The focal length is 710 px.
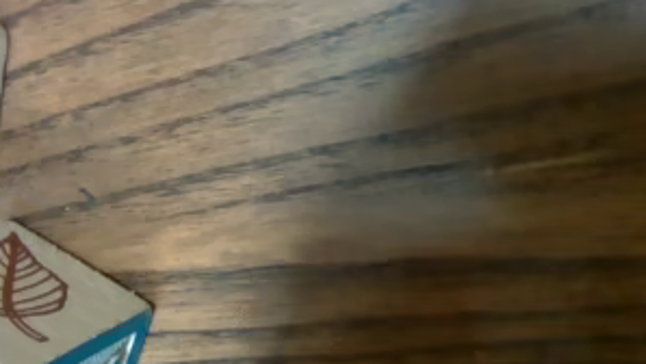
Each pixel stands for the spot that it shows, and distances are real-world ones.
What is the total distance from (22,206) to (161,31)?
0.131 feet

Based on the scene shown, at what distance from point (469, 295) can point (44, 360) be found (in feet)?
0.18

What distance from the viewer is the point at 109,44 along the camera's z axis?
108mm

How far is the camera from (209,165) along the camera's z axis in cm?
10.5

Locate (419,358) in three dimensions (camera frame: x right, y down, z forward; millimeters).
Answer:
(14, 25, 97)

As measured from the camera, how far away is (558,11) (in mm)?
83

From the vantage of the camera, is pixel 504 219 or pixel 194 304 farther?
pixel 194 304

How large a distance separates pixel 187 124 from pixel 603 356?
0.07 metres

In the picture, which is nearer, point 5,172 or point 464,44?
point 464,44

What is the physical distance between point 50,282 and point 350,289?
45 millimetres

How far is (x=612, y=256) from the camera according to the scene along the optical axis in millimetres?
85

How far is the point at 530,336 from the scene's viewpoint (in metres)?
0.09

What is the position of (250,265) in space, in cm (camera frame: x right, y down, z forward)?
(-1.1, 1.3, 10.5)

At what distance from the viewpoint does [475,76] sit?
8.8cm

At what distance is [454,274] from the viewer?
0.09 meters

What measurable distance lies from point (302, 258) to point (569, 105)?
4.2cm

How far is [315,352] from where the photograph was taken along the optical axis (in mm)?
103

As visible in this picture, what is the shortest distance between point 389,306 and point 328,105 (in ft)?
0.10

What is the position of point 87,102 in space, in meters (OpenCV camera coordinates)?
(-0.035, -0.012, 0.111)

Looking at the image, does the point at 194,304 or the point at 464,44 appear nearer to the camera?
the point at 464,44

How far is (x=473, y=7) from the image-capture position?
3.43 inches
